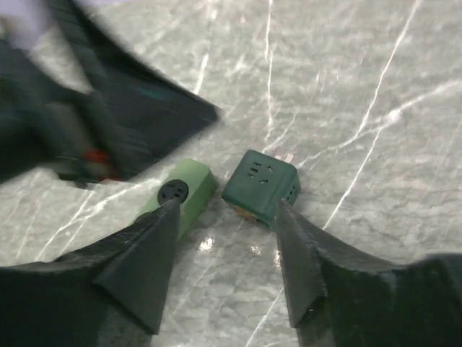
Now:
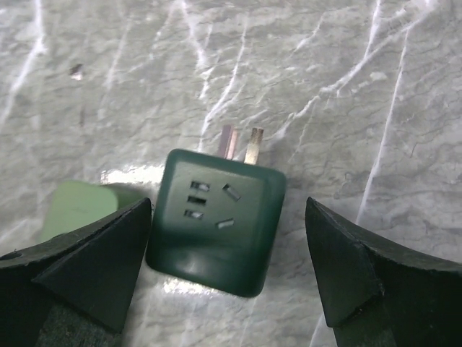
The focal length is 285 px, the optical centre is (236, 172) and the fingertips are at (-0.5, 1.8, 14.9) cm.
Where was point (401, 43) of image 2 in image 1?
[375, 134]
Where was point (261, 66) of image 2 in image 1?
[299, 131]
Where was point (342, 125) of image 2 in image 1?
[334, 167]
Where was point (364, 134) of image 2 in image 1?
[345, 173]
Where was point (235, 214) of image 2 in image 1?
[269, 178]
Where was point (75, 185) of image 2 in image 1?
[188, 163]
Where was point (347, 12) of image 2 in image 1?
[350, 115]
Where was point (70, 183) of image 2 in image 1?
[186, 162]
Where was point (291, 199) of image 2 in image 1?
[297, 198]
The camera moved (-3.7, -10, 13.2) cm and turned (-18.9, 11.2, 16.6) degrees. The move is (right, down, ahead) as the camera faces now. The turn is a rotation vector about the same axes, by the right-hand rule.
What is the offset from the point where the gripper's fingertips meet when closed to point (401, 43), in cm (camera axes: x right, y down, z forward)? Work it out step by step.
In image 1: (375, 134)
Lens distortion: small
Without the rotation = (375, 134) rotated by (18.9, -11.2, -16.6) degrees = (293, 4)
Disparity in x = 293 − 401 = -108 px
Pixels from centre = 293 − 236 = 57 px
Depth = (focal length × move right − pixels from centre × move ahead) ÷ disparity = (285 × (-3.7) − 57 × 13.2) ÷ (-108) = (-1054.5 − 752.4) ÷ (-108) = -1806.9 ÷ (-108) = 16.7 cm
Right of the camera ≈ 9.8 cm
Down from the camera ≈ -7.7 cm
Offset = (right, down, depth) − fingertips = (9.8, -7.7, 16.7) − (-0.5, 1.8, 14.9) = (10.3, -9.5, 1.8) cm
Between the fingers? no
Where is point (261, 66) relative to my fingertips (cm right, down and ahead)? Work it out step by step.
In image 1: (299, 131)
Lens distortion: small
Without the rotation = (299, 131) rotated by (18.9, -11.2, -16.6) degrees = (216, 19)
Disparity in y = 19 − 66 = -47 px
Pixels from centre = 19 − 172 = -153 px
Depth = (focal length × move down − pixels from centre × move ahead) ÷ disparity = (285 × (-10) − (-153) × 13.2) ÷ (-47) = (-2850 − (-2019.6)) ÷ (-47) = -830.4 ÷ (-47) = 17.7 cm
Right of the camera = (x − centre x) × depth ÷ focal length = (261 − 236) × 17.7 ÷ 285 = 1.6 cm
Down from the camera = (y − centre y) × depth ÷ focal length = (66 − 172) × 17.7 ÷ 285 = -6.6 cm
Offset = (right, down, depth) − fingertips = (1.6, -6.6, 17.7) − (-0.5, 1.8, 14.9) = (2.1, -8.4, 2.8) cm
Between the fingers? no
